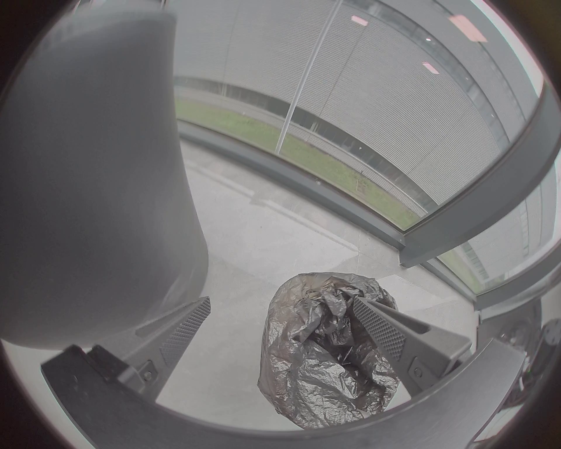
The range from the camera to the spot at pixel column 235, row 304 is 34.4 centimeters.
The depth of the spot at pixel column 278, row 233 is 45.7 centimeters.
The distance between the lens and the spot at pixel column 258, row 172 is 54.1 centimeters.
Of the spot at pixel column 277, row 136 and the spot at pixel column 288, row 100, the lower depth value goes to the spot at pixel column 288, row 100.
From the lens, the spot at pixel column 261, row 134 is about 51.4 centimeters away.
